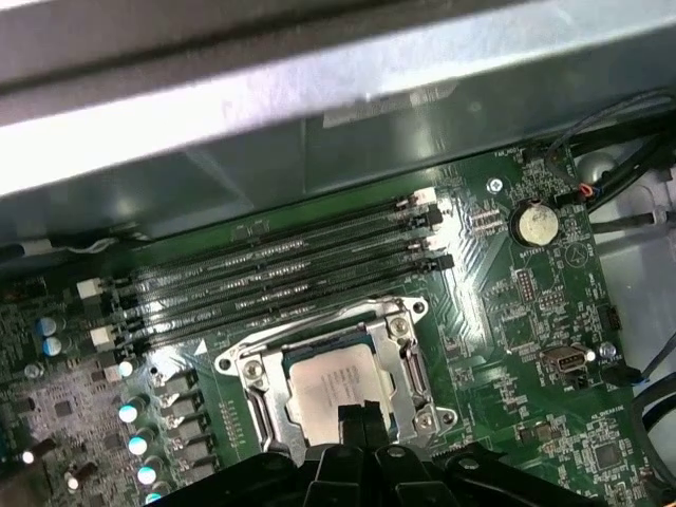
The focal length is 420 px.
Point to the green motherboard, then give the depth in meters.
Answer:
[507,350], 0.204 meters

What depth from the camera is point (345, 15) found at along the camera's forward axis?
0.047 metres

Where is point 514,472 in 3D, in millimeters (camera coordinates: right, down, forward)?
(44, 53, 102)

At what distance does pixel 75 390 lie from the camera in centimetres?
18.8

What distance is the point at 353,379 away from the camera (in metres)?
0.190

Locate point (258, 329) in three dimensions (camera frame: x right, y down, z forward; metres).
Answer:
(-0.036, 0.033, 0.193)

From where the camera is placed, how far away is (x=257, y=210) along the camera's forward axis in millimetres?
190

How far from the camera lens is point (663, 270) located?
226 mm

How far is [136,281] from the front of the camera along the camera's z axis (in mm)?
187

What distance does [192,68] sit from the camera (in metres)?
0.046

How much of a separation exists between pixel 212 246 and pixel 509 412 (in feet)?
0.536

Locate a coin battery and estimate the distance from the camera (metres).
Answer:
(533,224), 0.199 metres

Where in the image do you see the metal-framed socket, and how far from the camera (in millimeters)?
(407, 370), 195 millimeters

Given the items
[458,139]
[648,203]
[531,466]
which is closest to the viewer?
[458,139]

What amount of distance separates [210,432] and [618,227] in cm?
23.5

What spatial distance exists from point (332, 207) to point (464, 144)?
0.210 ft

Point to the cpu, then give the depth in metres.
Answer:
(330, 388), 0.189 metres

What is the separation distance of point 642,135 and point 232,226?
22.2 cm

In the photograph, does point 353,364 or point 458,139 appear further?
point 353,364

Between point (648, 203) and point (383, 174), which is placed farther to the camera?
point (648, 203)

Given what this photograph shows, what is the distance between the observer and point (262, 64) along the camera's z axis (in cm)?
4.6
